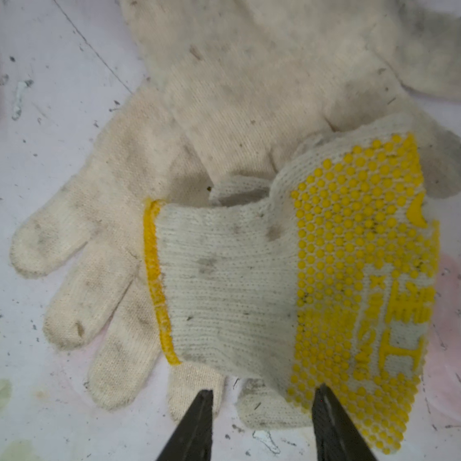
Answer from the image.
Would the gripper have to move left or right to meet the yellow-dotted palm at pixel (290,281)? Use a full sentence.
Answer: Aligning the TCP with the yellow-dotted palm at pixel (290,281) requires a shift to the right.
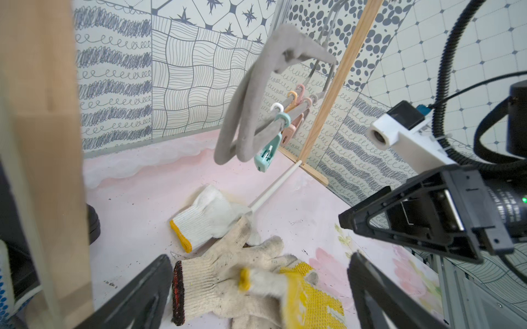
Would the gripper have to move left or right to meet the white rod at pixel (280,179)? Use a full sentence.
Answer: Aligning the TCP with the white rod at pixel (280,179) requires a shift to the right.
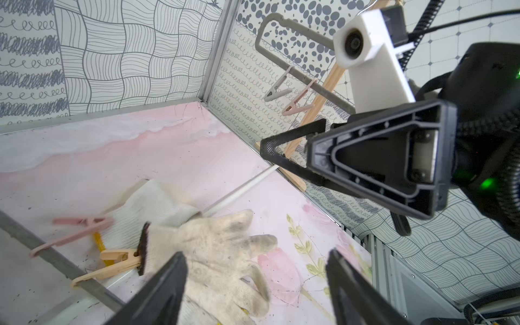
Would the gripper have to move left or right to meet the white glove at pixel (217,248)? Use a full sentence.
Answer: Aligning the TCP with the white glove at pixel (217,248) requires a shift to the left.
